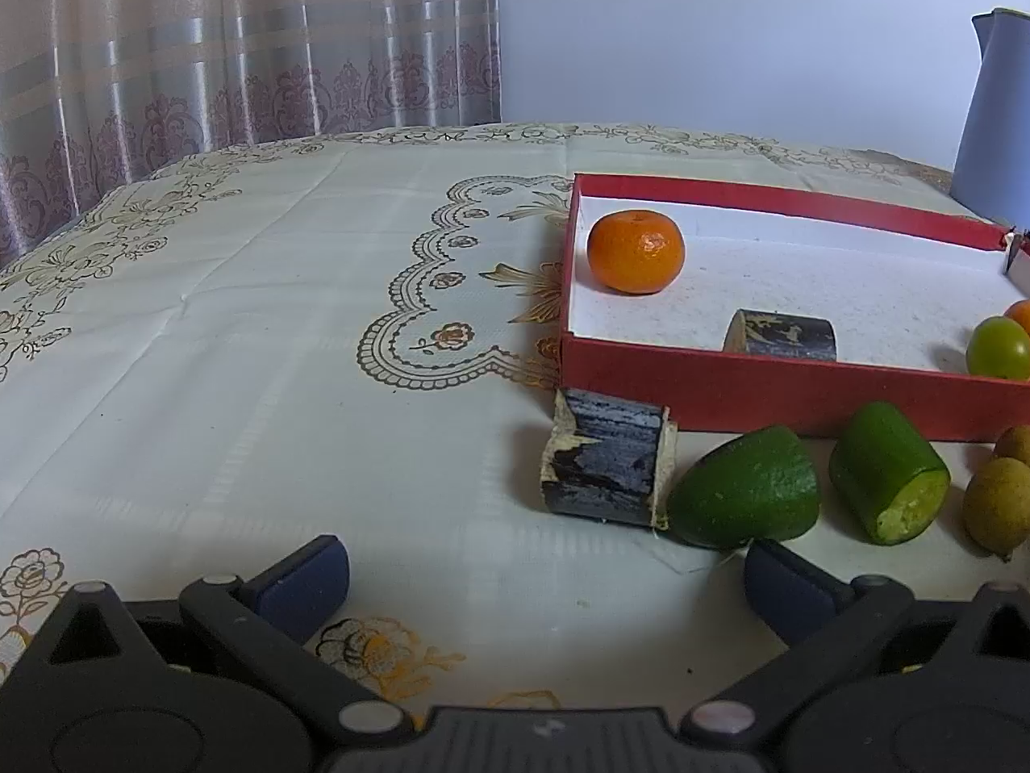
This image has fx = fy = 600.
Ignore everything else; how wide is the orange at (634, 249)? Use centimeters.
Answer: 4.4 cm
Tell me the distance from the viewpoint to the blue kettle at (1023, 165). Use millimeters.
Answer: Estimated at 411 mm.
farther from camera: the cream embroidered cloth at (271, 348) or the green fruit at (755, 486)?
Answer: The cream embroidered cloth is farther.
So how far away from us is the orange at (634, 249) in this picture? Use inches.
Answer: Close to 10.0 in.
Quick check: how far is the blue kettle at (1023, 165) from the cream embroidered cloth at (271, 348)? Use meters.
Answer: Looks like 0.633 m.
